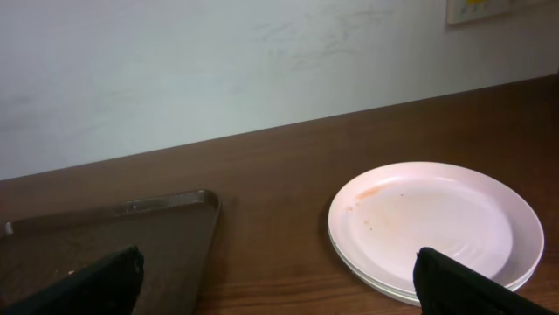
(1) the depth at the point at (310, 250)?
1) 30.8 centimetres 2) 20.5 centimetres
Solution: 1
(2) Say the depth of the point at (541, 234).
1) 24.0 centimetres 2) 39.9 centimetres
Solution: 1
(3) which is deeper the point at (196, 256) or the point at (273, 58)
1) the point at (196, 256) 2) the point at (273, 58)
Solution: 2
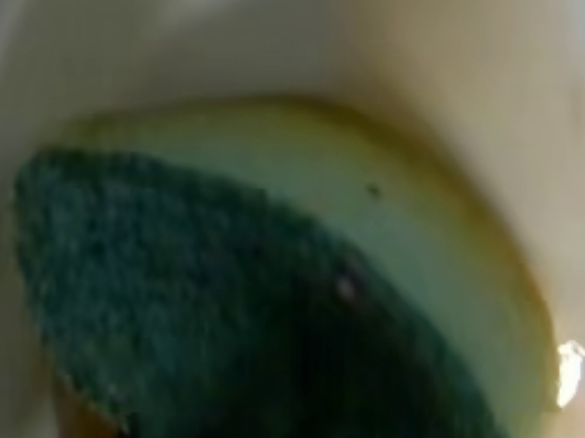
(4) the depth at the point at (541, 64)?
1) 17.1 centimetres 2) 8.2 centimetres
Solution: 2
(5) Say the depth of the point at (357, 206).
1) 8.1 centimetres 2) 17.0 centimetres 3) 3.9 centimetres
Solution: 1
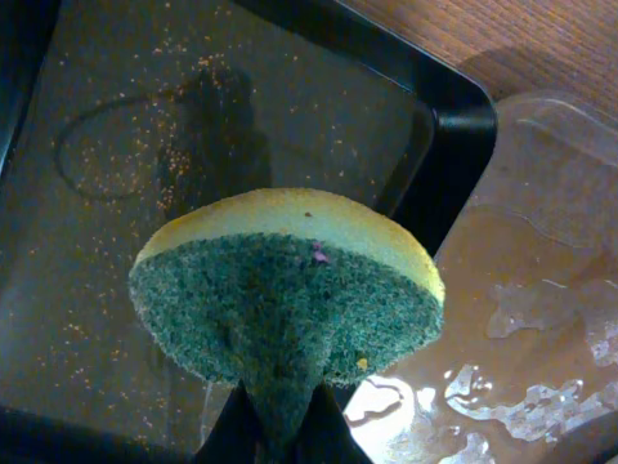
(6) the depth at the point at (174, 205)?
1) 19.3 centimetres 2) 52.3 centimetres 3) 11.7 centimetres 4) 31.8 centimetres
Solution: 1
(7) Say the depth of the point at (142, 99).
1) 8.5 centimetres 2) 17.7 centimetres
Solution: 2
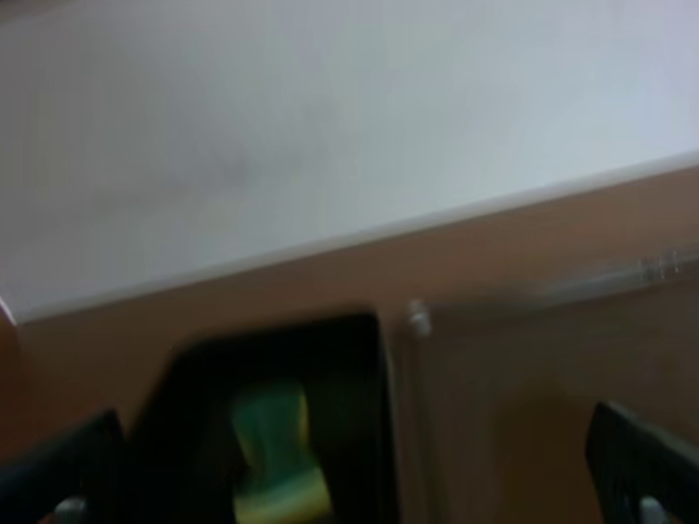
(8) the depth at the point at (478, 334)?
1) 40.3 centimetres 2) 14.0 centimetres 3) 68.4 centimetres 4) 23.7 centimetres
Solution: 1
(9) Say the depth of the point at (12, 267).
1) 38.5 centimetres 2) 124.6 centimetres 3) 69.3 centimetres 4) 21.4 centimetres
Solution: 3
